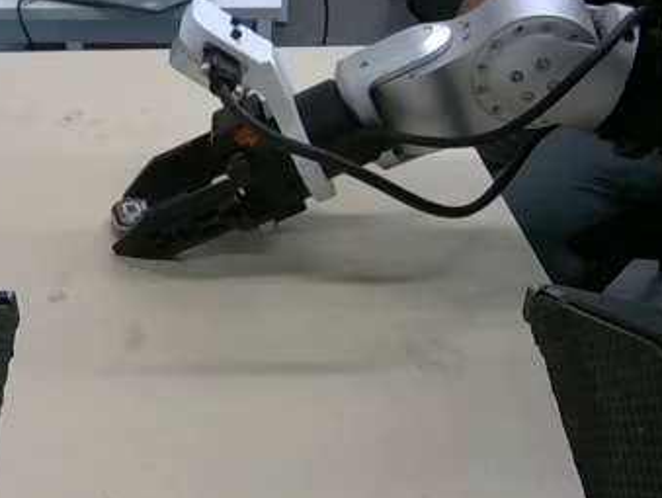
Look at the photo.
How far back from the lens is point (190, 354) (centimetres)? 33.9cm
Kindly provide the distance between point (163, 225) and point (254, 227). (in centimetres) 4.7cm
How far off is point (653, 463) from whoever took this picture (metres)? 0.082m
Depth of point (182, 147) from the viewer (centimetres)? 40.3cm
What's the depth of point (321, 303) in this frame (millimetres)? 373mm
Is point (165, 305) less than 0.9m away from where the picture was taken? yes
